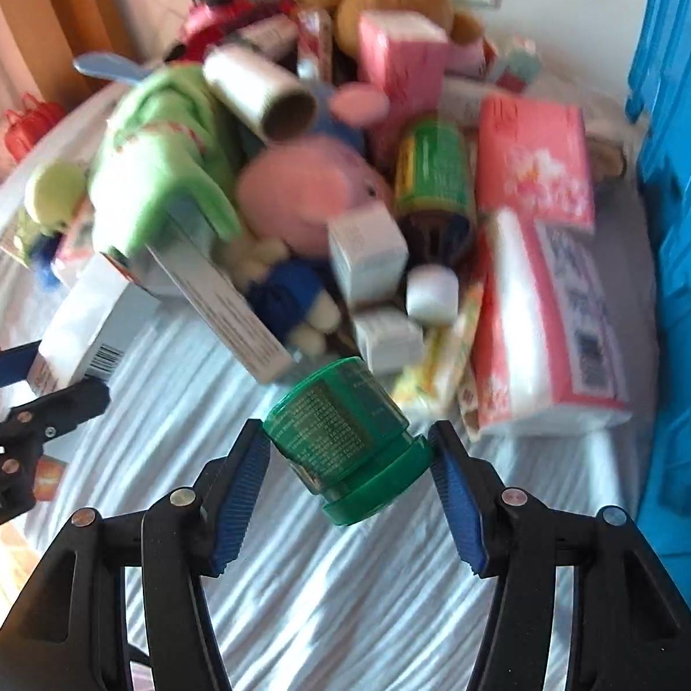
Sliding the green plastic jar over to the pink plush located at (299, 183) would move it in the image in this vertical direction: up.
The depth of the green plastic jar relative to the pink plush, from the camera's perspective: closer.
